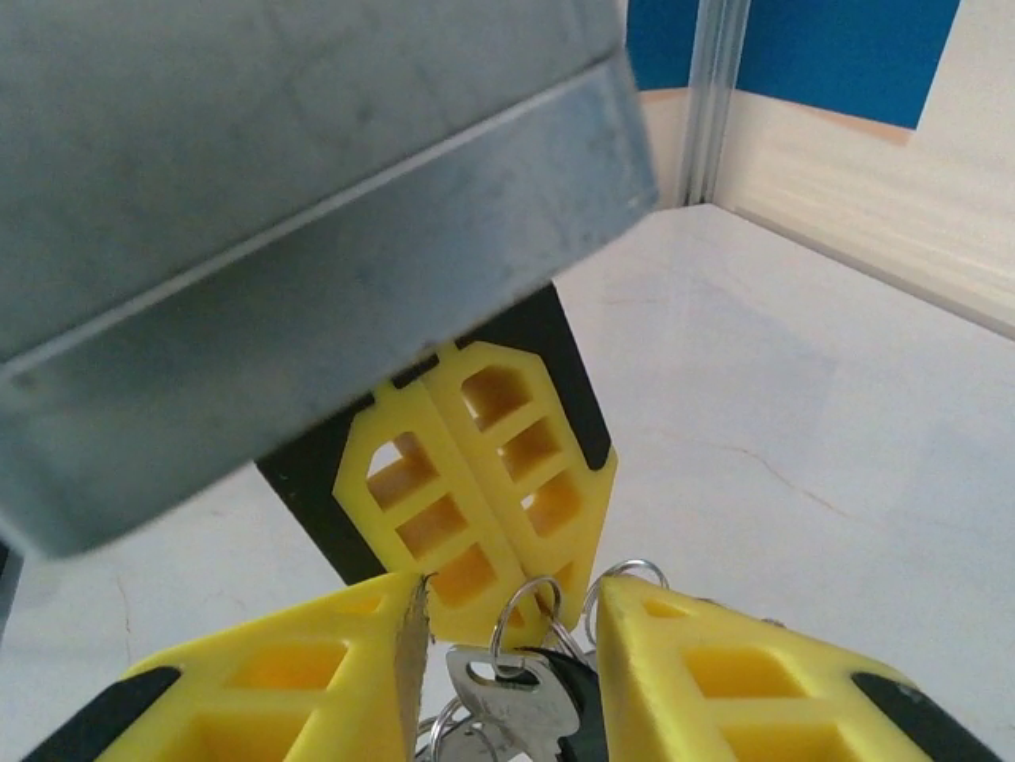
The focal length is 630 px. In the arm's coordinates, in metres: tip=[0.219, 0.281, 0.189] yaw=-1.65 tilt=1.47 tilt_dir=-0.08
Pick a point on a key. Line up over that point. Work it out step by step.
Key: at (516, 699)
Where the gripper would land: (511, 726)
Error right in the picture ≈ 0.001 m
Error up in the picture ≈ 0.004 m
Picture right, in the arm's axes = (cos(yaw), sin(yaw)) = (cos(-1.65), sin(-1.65)) = (-0.079, -0.997)
Picture up, in the arm's axes = (-sin(yaw), cos(yaw)) = (0.997, -0.079)
Move = error right × picture right + error up × picture up = 0.001 × (-0.079, -0.997) + 0.004 × (0.997, -0.079) = (0.004, -0.001) m
Goal = tip + move = (0.219, 0.281) + (0.004, -0.001) = (0.223, 0.280) m
Distance to move = √(0.004² + (-0.001)²) = 0.004 m
Lined up before moving (within 0.02 m)? 0.004 < 0.02, so yes
